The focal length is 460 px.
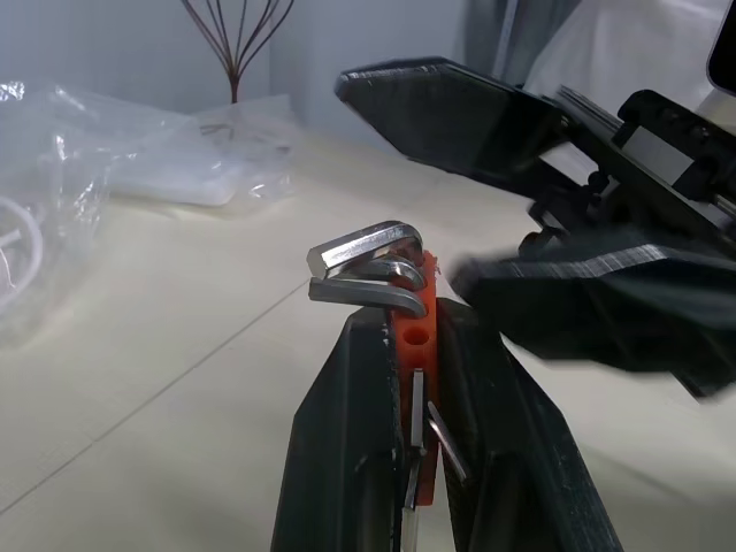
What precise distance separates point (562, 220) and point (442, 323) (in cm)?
6.8

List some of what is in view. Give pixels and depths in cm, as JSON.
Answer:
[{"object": "hex key holder", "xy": [416, 335], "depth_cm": 8.1}]

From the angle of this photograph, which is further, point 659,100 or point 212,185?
point 212,185

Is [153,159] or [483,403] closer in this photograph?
[483,403]

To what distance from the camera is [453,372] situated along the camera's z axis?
2.79 inches

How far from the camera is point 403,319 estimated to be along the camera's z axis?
8.3 cm

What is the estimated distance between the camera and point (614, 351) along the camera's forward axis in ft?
0.256

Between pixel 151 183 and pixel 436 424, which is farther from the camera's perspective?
pixel 151 183

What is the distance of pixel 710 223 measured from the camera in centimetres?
9.6

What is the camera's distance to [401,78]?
107 millimetres

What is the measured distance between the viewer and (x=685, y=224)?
9.9cm

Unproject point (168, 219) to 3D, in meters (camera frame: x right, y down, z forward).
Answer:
(-0.203, -0.061, 0.458)

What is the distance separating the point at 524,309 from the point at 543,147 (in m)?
0.067

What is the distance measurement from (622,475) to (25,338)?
0.384m

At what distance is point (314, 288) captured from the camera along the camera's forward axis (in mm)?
87

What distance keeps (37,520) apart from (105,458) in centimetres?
3.6

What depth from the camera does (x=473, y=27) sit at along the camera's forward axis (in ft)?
3.130

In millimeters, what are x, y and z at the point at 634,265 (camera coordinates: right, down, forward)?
(44, -2, 75)
